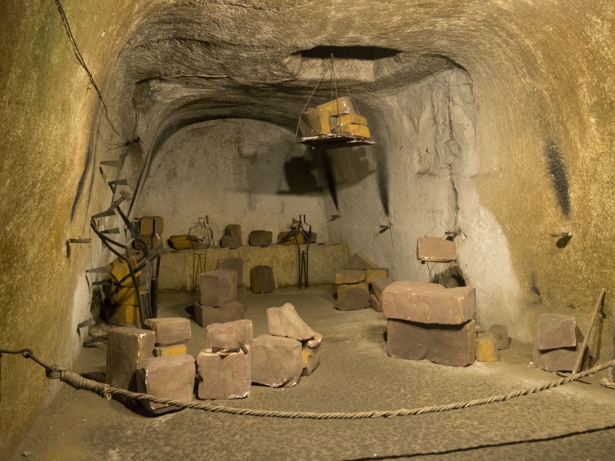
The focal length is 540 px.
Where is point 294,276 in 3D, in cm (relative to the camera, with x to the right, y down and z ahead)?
(-23, 81, 952)

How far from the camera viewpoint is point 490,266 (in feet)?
19.1

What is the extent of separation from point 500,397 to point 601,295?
186 centimetres

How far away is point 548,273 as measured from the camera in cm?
502

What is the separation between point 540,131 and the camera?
483 cm

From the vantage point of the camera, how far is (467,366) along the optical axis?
16.0ft

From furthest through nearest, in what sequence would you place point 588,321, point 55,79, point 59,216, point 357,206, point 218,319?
point 357,206, point 218,319, point 588,321, point 59,216, point 55,79

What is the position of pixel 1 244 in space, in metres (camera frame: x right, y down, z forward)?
(-1.58, 0.07, 2.82)

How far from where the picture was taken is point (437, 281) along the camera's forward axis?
21.7 ft

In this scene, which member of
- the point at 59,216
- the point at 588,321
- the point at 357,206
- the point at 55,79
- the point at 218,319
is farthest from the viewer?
the point at 357,206

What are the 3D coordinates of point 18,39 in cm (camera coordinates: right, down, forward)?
(-130, -86, 245)

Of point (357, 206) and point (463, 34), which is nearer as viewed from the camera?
point (463, 34)

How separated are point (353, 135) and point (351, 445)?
3.27 meters

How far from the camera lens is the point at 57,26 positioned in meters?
2.82

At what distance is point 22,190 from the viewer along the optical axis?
9.49ft

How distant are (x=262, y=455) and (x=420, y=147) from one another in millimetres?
4645

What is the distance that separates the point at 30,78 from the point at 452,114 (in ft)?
15.2

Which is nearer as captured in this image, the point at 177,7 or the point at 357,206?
the point at 177,7

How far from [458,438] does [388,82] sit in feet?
14.6

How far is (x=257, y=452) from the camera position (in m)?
3.32

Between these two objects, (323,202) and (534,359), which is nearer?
(534,359)

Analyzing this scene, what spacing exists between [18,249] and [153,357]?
136cm

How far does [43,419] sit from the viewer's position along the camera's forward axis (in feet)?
12.3
